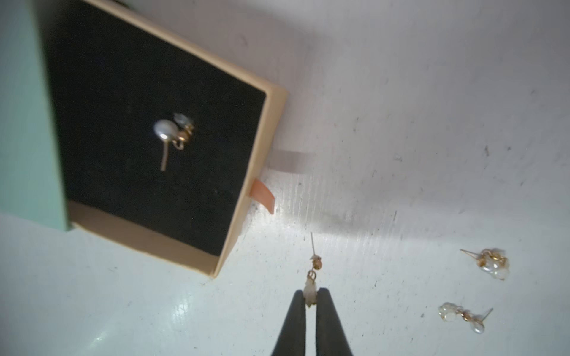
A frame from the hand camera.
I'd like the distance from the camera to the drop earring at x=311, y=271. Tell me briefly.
Around 0.124 m.
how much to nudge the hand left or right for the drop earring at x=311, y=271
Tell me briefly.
Around 0.008 m to the right.
